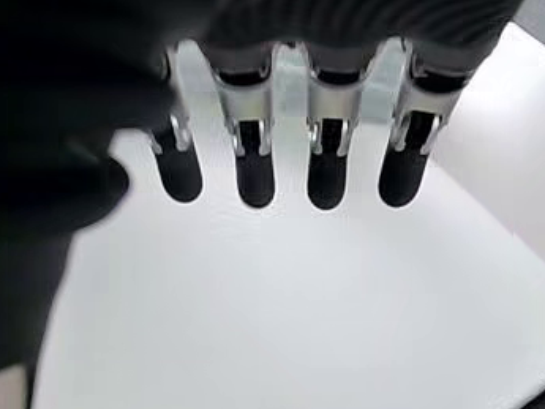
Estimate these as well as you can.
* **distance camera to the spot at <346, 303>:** 1158 millimeters
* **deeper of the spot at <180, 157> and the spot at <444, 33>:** The spot at <180, 157>
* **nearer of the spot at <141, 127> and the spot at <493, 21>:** The spot at <141, 127>
